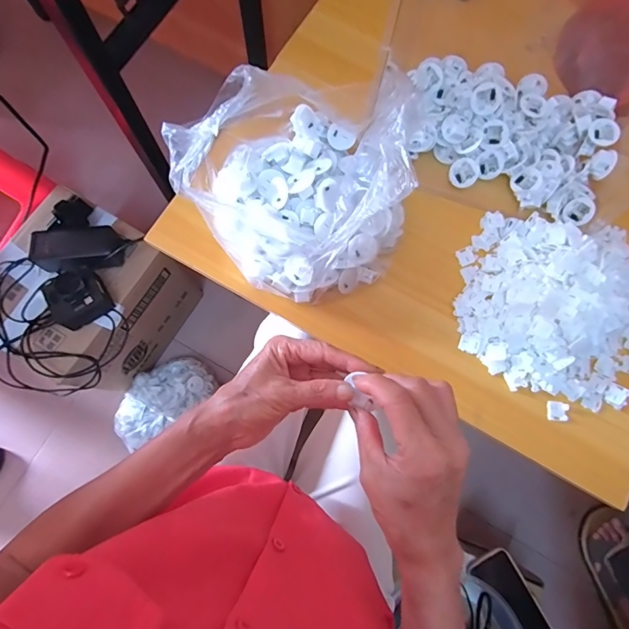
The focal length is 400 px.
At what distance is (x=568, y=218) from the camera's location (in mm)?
461

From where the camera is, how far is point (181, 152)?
13.13 inches

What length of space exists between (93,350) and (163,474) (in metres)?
0.437

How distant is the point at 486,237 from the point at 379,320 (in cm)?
16.5

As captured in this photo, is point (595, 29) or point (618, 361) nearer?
point (618, 361)

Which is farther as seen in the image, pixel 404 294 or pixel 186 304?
pixel 186 304

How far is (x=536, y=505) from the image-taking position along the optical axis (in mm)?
847

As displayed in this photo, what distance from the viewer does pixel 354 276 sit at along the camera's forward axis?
44.1 centimetres

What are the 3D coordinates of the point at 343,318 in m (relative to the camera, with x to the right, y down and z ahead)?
(0.034, 0.005, 0.455)

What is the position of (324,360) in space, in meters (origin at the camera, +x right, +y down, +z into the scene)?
(0.007, 0.036, 0.309)

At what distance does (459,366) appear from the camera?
0.439 m

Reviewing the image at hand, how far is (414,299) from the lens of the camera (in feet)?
1.473

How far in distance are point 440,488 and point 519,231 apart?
342 millimetres

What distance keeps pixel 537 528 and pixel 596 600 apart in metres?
0.159

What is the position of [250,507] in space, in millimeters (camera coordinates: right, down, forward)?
(-60, 181, 369)

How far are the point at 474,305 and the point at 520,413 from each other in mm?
128

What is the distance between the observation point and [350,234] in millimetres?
361

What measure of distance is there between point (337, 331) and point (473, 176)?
0.803ft

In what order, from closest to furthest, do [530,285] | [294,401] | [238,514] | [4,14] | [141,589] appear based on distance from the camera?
[141,589]
[294,401]
[238,514]
[530,285]
[4,14]

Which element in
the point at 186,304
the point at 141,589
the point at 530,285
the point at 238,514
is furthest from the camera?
the point at 186,304

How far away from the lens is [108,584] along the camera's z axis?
22.1 centimetres

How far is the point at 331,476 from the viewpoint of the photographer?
486 millimetres

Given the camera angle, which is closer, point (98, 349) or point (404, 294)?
point (404, 294)
